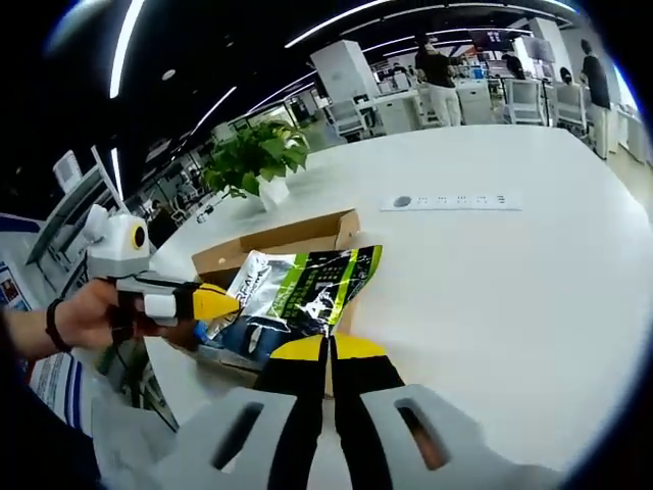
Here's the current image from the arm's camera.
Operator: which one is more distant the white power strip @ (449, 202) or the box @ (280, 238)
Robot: box
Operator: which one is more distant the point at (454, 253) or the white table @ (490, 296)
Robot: point at (454, 253)
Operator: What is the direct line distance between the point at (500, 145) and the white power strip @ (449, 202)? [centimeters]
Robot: 36.6
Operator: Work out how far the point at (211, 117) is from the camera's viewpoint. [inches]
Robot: 194.8
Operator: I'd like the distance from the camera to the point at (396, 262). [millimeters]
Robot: 317
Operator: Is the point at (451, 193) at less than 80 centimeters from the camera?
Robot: yes
